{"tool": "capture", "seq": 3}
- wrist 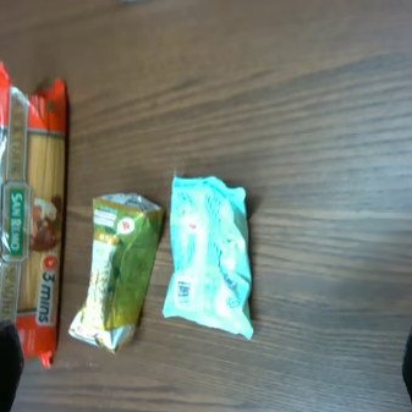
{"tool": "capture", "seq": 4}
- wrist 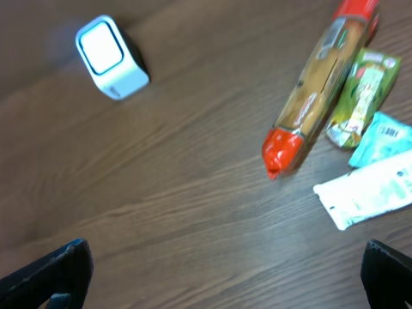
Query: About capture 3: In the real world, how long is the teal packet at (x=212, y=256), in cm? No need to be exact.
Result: 13
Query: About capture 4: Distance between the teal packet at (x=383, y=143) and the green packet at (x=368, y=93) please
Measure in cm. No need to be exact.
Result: 7
